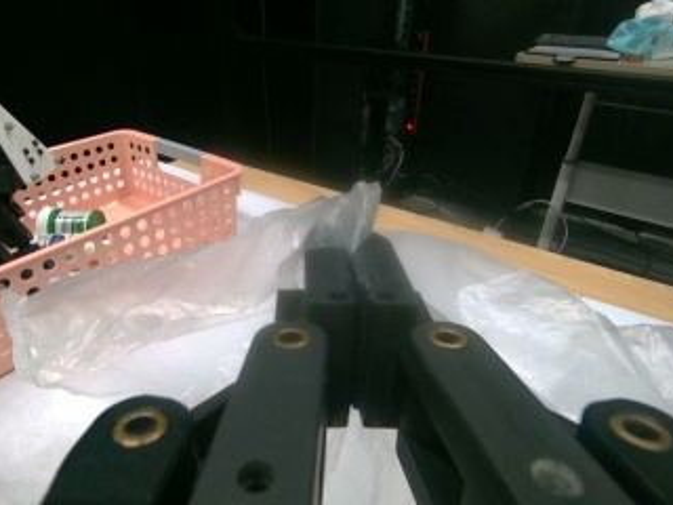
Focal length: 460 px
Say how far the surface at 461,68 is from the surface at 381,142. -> 0.935 meters
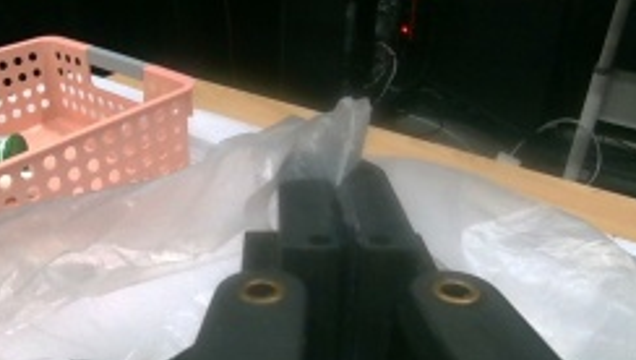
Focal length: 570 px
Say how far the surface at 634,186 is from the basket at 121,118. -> 1.704 meters
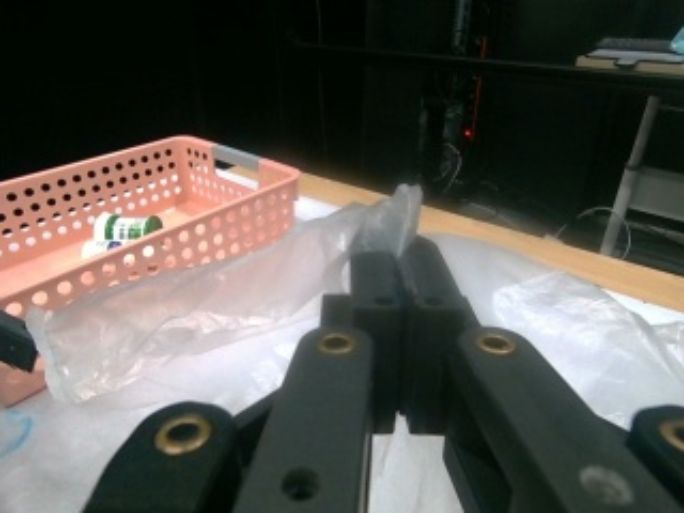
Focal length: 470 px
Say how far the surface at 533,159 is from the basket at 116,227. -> 1.702 meters
